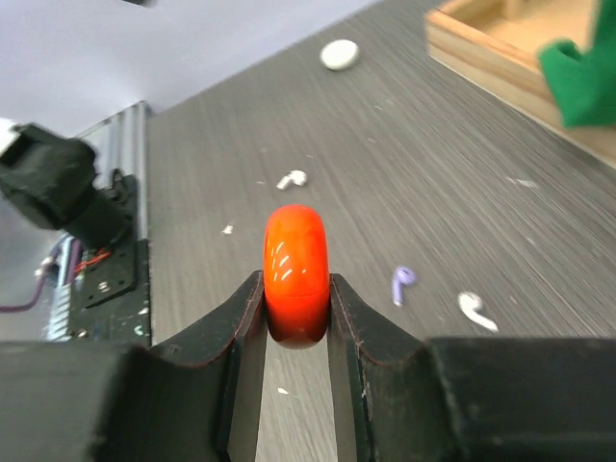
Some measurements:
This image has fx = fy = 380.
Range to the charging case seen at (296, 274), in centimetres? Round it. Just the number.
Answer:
11
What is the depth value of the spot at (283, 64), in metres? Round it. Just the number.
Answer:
0.58
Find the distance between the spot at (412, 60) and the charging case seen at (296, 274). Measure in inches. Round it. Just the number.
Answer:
18
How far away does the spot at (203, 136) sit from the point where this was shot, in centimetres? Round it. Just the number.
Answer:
54
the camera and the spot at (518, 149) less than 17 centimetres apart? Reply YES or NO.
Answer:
NO
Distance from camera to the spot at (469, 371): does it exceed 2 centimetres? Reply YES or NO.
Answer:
YES
